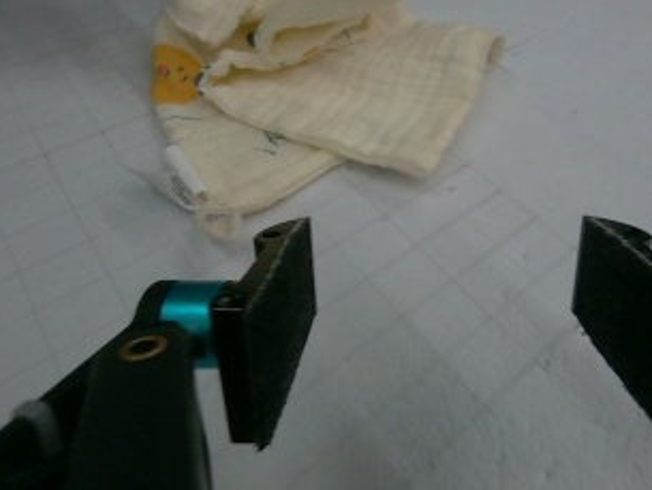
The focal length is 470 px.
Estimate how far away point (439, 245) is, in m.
0.177
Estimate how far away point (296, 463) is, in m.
0.128
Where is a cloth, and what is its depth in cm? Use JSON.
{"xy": [323, 73], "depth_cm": 23.4}
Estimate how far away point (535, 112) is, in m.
0.231
